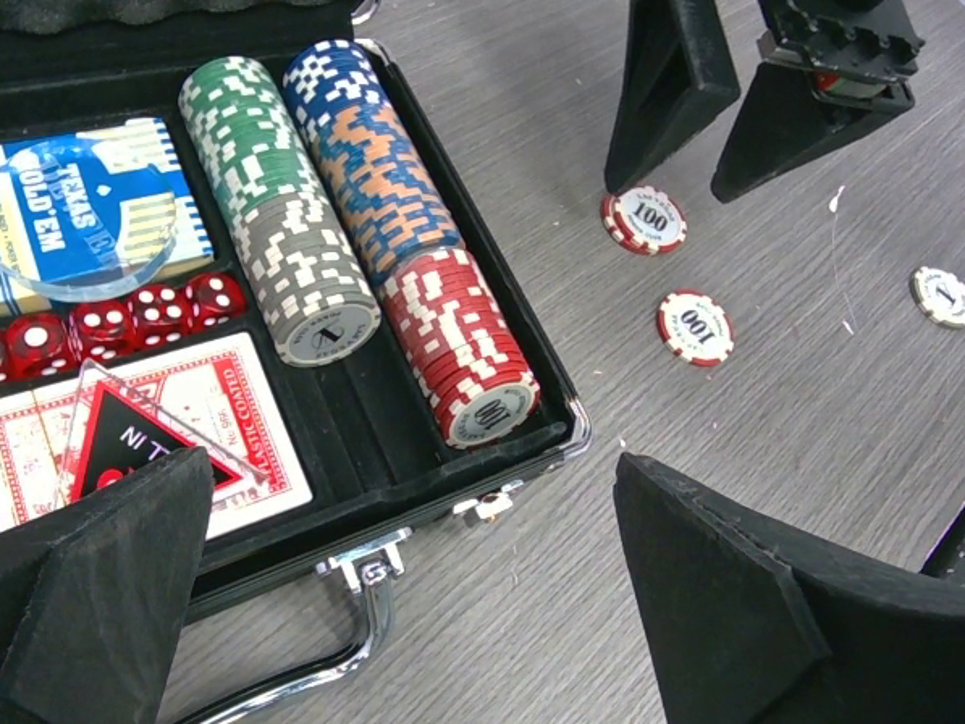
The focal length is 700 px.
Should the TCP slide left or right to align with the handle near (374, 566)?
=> Left, that's it.
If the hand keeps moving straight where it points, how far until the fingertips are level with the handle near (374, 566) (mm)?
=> That'd be 16 millimetres.
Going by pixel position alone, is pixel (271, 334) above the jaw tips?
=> Yes.
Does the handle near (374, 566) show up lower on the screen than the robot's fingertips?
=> Yes.
